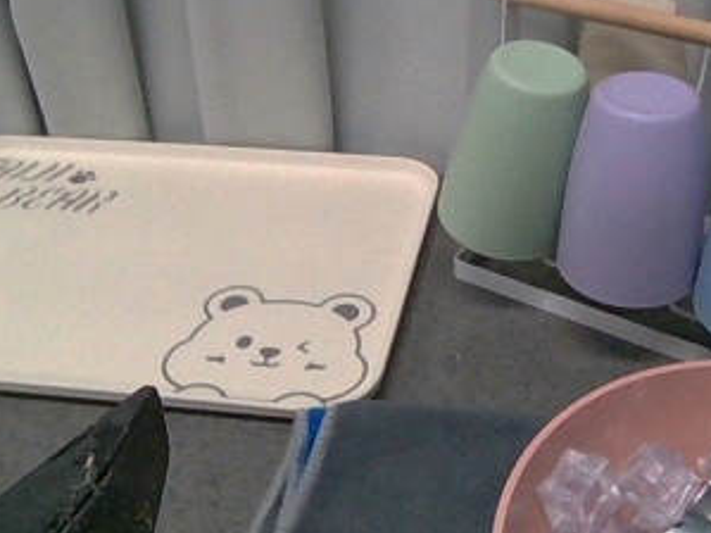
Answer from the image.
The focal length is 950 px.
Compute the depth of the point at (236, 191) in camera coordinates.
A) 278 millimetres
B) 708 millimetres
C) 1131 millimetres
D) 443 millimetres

B) 708 millimetres

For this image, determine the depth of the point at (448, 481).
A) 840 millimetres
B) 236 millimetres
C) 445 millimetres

C) 445 millimetres

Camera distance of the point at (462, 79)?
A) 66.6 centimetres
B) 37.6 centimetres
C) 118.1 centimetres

A) 66.6 centimetres

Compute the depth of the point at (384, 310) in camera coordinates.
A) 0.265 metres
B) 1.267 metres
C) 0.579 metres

C) 0.579 metres

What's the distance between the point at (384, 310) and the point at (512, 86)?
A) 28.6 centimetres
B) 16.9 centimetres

B) 16.9 centimetres

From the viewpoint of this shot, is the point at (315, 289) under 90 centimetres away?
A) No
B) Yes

B) Yes

